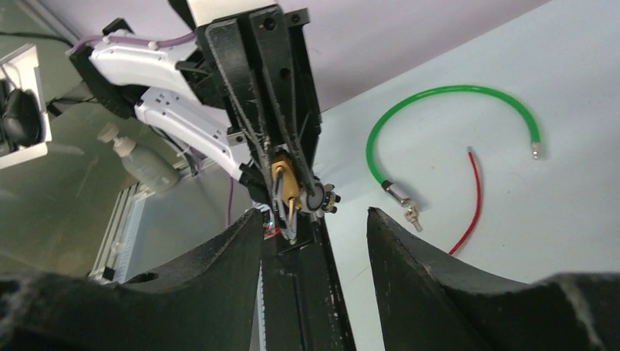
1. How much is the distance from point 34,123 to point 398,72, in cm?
77.5 cm
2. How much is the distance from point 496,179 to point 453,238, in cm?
11.9 cm
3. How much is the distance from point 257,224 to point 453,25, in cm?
83.0 cm
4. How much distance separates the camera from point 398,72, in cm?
Roughly 83.7 cm.
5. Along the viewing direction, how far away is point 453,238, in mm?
Around 474 mm.
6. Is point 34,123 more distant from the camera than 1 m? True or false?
false
